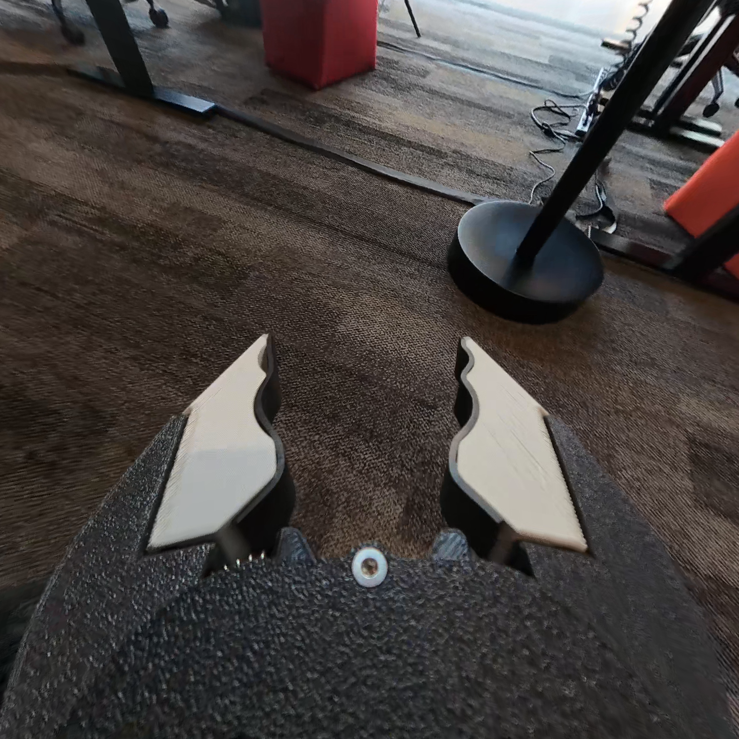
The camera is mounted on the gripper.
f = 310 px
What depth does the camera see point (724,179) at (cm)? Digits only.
89
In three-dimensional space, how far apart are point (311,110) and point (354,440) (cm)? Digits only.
127
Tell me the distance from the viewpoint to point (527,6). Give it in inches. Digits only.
93
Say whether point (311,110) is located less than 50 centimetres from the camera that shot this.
no
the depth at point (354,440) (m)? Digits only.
0.56
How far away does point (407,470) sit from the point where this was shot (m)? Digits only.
0.54
